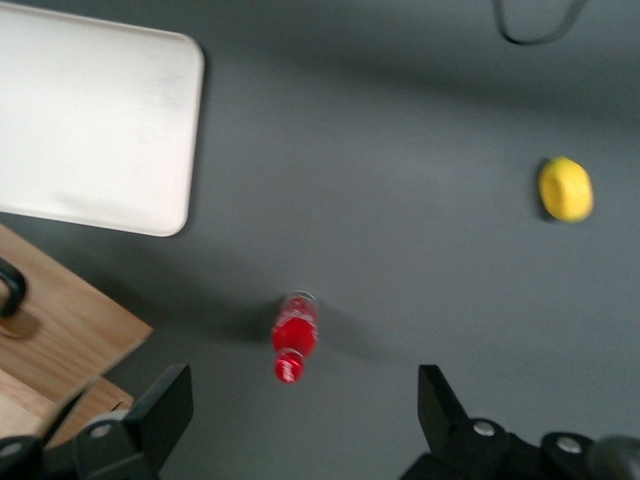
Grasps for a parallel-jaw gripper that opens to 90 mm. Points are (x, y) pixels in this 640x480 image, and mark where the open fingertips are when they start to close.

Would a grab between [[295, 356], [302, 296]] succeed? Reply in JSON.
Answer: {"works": false, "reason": "finger_hits_object"}

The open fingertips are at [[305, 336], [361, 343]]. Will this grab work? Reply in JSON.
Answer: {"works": false, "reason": "misses"}

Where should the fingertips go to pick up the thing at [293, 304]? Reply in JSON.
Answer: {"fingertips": [[263, 350], [319, 356]]}

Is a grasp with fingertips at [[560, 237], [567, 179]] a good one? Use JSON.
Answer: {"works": false, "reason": "finger_hits_object"}

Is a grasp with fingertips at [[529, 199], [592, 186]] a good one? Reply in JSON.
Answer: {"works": true}

